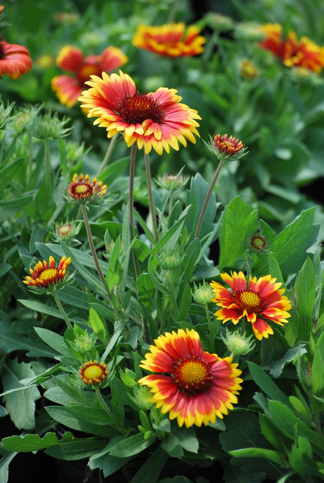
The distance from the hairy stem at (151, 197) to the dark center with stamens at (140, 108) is 5.9 cm.
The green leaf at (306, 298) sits 50.4 cm from the camera.
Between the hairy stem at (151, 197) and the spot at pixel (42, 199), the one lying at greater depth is the spot at pixel (42, 199).
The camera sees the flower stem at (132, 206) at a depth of 50.4 cm.
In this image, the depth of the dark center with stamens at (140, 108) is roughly 49.3 cm.
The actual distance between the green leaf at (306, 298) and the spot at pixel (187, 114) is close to 12.8 cm.
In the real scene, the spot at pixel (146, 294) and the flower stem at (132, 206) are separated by 5.4 cm, point to point.
